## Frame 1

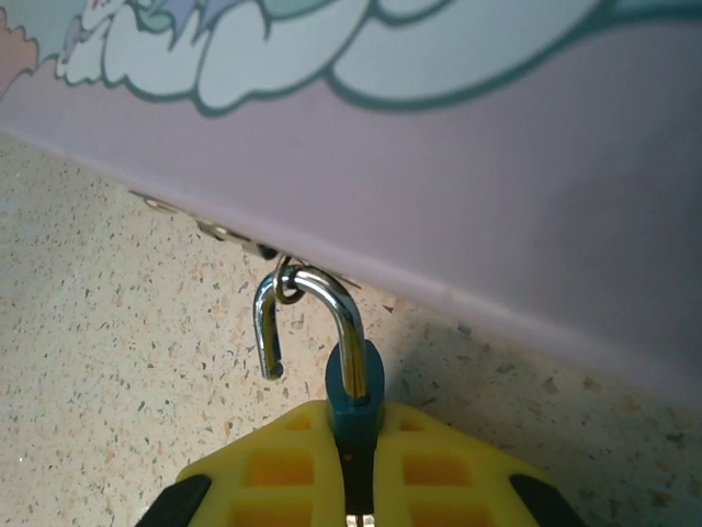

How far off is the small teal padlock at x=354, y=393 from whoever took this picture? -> about 7.6 centimeters
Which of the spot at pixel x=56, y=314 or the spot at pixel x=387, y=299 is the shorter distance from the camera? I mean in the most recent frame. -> the spot at pixel x=387, y=299
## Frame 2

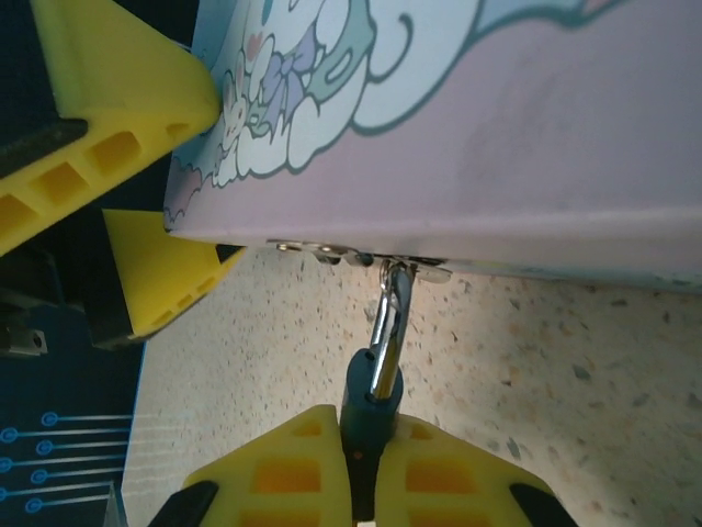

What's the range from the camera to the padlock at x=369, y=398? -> about 7.6 centimeters
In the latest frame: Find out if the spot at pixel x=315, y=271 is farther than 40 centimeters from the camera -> no
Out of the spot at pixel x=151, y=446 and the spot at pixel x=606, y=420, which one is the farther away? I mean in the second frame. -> the spot at pixel x=151, y=446
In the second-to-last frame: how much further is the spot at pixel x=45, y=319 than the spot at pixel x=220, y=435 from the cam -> about 8.4 centimeters
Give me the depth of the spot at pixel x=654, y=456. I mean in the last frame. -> about 8.2 centimeters
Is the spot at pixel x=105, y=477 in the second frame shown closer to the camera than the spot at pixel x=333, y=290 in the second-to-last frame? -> no
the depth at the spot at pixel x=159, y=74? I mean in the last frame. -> about 8.7 centimeters
